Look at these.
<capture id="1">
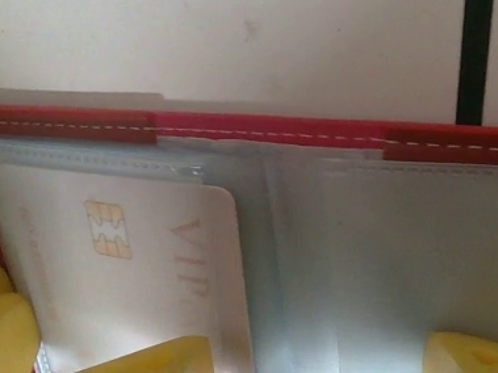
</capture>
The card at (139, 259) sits 4 cm from the gripper's fingertips.
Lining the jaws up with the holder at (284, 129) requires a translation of 1 cm left and 4 cm up.
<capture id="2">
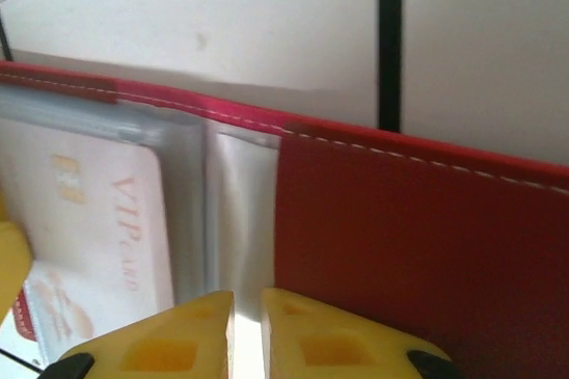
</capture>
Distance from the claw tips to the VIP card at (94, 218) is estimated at 4 cm.
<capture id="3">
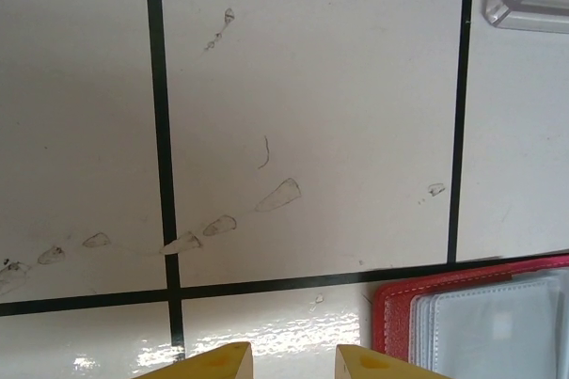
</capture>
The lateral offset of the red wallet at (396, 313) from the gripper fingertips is 4 cm right.
